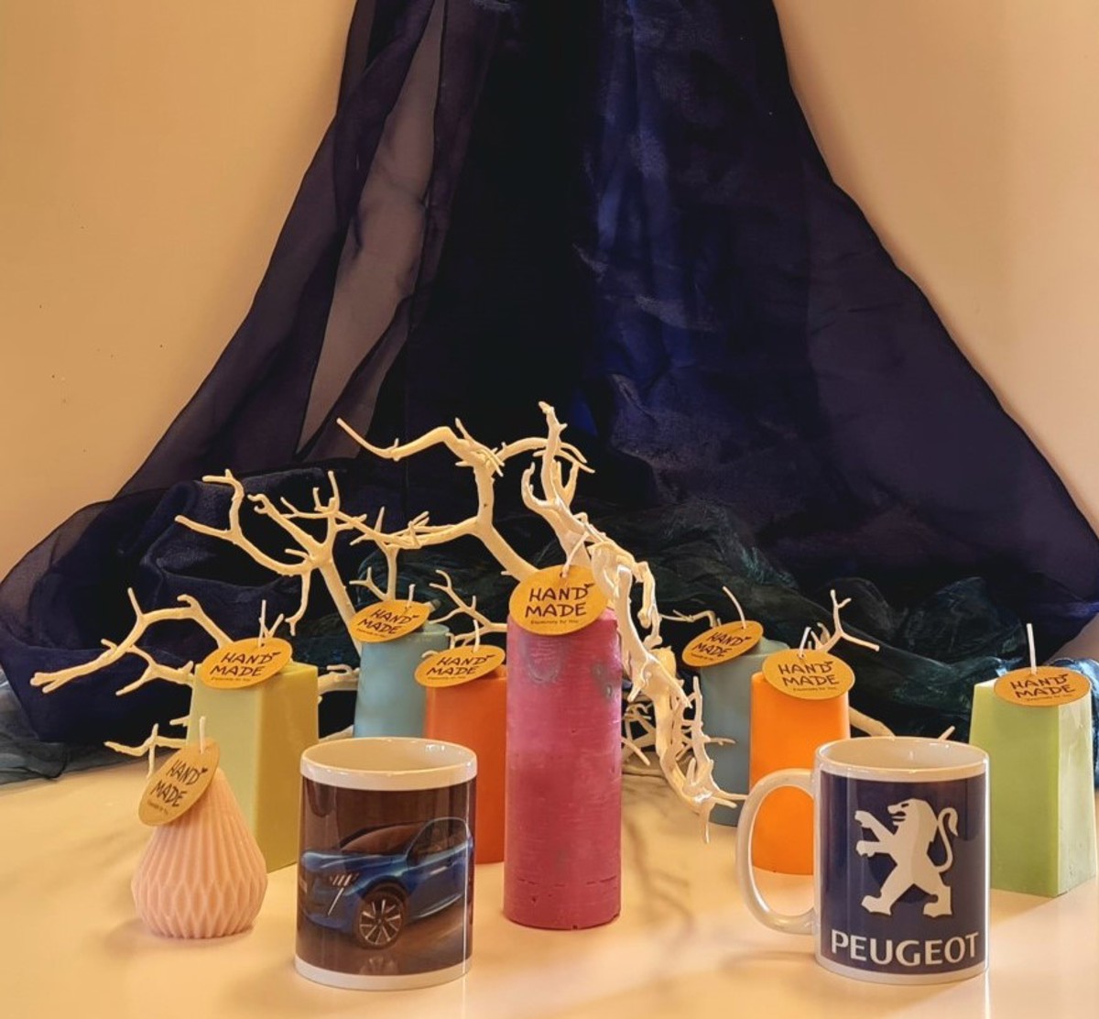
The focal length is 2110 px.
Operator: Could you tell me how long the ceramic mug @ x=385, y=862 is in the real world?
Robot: 0.114 metres.
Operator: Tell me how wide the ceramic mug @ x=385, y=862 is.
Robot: 0.079 metres.
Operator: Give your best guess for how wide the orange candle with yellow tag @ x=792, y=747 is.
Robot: 0.053 metres.
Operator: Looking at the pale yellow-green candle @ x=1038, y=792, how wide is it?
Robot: 0.054 metres.
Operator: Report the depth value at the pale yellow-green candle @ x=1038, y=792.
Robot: 1.107 metres.
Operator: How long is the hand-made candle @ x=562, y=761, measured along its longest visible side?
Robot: 0.175 metres.
